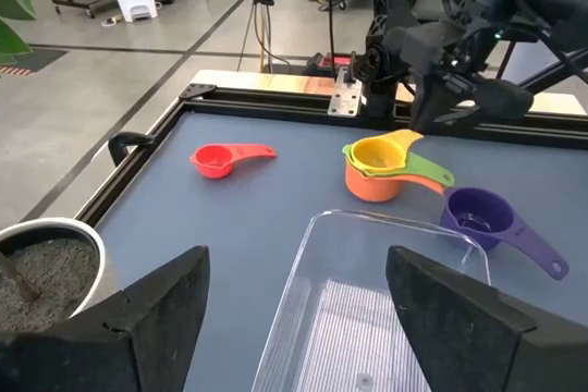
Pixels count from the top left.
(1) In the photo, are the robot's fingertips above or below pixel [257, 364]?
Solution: The robot's fingertips appear above pixel [257, 364] in the photo.
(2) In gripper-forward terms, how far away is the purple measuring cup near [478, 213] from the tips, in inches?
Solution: 11.7 inches.
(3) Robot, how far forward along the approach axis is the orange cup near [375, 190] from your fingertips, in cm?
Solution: Still 34.6 centimetres.
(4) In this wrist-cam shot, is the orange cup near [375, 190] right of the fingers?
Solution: yes
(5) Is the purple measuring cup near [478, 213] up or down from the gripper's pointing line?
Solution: It's down in the gripper's frame.
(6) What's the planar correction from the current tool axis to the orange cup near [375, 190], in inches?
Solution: It's 5.1 inches to the right and 3.6 inches down in the gripper's frame.
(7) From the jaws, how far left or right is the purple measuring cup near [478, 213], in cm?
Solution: 24.3 centimetres to the right, more or less.
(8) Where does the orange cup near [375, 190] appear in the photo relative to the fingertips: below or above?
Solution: The orange cup near [375, 190] appears above the fingertips in the photo.
